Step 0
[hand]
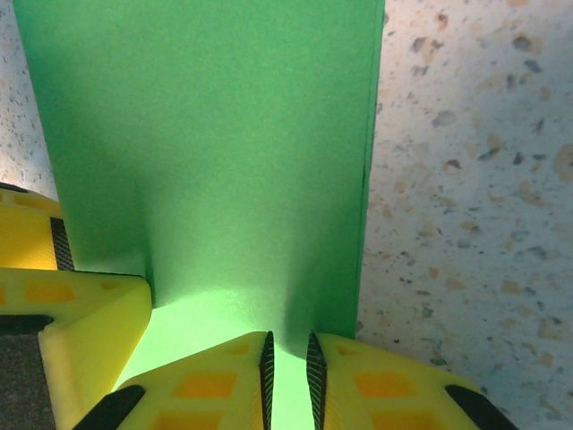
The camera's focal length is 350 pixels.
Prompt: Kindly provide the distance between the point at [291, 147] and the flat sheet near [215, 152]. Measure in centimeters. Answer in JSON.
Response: {"value_cm": 2.0}

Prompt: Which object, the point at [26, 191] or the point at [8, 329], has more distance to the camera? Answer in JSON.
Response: {"value": "point at [26, 191]"}

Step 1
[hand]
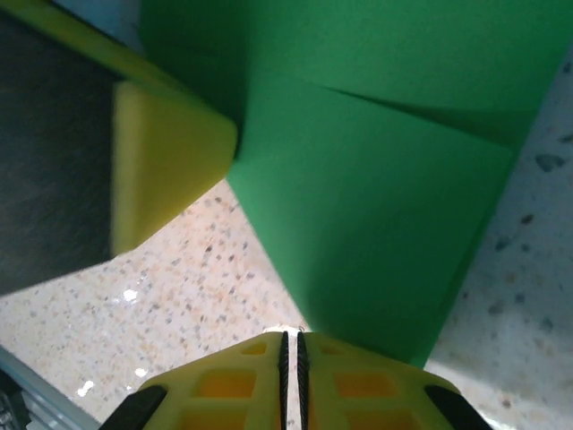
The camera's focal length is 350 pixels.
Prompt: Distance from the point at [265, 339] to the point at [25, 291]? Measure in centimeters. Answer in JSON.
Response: {"value_cm": 20.1}

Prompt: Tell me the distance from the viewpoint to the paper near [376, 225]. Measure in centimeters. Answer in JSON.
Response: {"value_cm": 8.3}

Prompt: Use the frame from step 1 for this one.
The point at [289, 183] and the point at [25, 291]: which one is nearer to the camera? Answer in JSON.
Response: {"value": "point at [289, 183]"}

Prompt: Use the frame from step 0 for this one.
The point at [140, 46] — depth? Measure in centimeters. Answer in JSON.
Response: {"value_cm": 8.5}

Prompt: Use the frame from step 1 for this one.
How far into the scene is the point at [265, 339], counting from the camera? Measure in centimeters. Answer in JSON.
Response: {"value_cm": 8.3}

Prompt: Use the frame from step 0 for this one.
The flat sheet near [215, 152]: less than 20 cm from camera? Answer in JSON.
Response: {"value": true}

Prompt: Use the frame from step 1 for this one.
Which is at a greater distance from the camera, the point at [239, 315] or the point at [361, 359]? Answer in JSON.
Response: {"value": "point at [239, 315]"}

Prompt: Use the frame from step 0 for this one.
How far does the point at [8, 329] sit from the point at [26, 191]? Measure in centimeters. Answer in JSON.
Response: {"value_cm": 8.5}

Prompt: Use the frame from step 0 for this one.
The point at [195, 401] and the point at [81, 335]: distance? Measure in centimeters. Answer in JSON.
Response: {"value_cm": 3.3}

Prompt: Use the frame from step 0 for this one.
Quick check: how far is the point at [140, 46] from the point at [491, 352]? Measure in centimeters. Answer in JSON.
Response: {"value_cm": 10.4}

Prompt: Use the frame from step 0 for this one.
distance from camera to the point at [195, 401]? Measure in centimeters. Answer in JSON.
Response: {"value_cm": 5.8}

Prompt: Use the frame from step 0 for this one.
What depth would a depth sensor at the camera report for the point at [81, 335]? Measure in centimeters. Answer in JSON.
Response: {"value_cm": 7.4}

